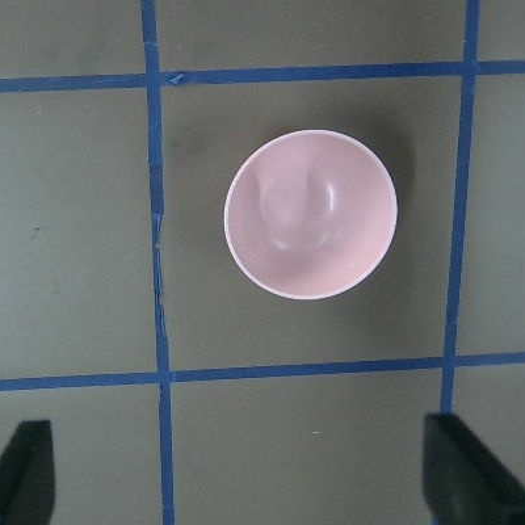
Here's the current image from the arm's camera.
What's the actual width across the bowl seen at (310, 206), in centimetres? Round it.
Maybe 12 centimetres.
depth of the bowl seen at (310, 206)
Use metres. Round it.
Approximately 0.47 metres.
